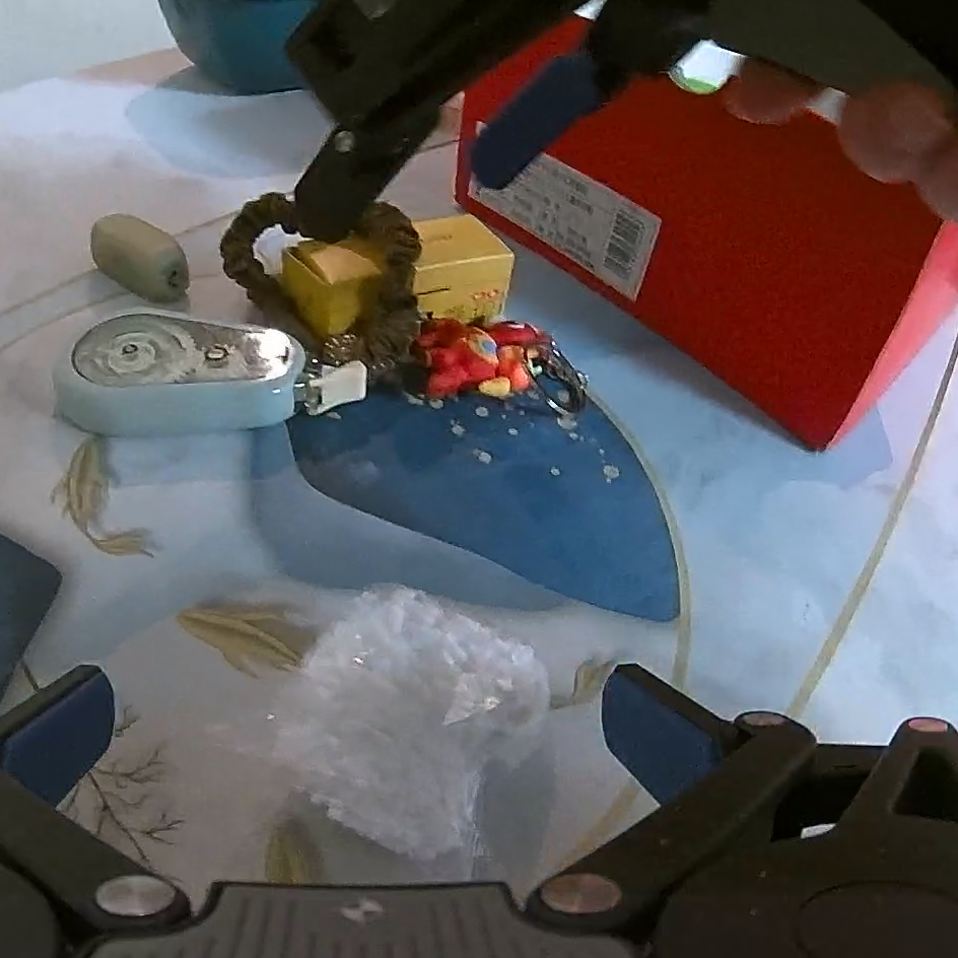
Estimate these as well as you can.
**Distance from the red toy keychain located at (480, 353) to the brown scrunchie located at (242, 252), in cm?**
8.8 cm

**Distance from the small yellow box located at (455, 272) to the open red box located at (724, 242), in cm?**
9.7 cm

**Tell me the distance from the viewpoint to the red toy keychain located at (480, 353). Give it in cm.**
23.6 cm

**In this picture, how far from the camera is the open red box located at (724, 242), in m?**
0.232 m

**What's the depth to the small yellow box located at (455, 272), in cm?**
24.5 cm

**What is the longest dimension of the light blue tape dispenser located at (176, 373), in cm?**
9.6 cm

